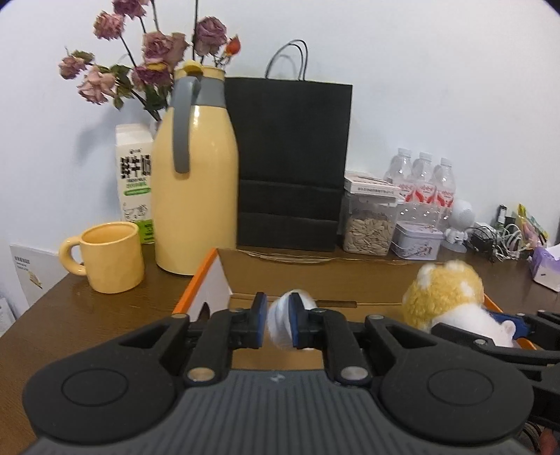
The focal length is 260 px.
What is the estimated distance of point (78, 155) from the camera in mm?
563

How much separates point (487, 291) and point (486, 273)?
10.2 centimetres

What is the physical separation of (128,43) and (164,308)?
0.657 meters

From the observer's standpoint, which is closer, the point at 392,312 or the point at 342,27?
the point at 392,312

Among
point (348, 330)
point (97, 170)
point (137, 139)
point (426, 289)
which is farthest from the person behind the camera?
point (97, 170)

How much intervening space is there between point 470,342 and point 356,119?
21.29 inches

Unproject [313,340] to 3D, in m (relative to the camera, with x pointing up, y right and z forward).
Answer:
(-0.043, 0.014, 0.098)

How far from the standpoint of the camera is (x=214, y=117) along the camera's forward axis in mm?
338

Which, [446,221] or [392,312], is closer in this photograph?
[392,312]

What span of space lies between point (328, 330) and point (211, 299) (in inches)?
8.00

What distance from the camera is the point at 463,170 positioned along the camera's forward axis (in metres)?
0.572

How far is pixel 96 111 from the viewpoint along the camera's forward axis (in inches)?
20.63

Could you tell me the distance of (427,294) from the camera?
0.173 meters

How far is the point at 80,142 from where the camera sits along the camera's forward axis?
55.1cm

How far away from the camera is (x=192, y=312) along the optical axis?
21.1cm

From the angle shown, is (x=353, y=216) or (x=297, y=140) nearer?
(x=297, y=140)

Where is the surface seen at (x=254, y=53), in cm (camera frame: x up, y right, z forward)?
(40.9, -5.3, 49.0)

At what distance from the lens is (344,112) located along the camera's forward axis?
427 millimetres

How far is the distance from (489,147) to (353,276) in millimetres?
637

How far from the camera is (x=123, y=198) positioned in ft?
1.377

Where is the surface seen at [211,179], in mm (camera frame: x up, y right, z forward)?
(75, -93, 348)

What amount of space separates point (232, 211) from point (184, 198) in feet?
0.272

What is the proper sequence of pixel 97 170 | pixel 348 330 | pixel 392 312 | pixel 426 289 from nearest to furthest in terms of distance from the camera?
pixel 348 330
pixel 426 289
pixel 392 312
pixel 97 170
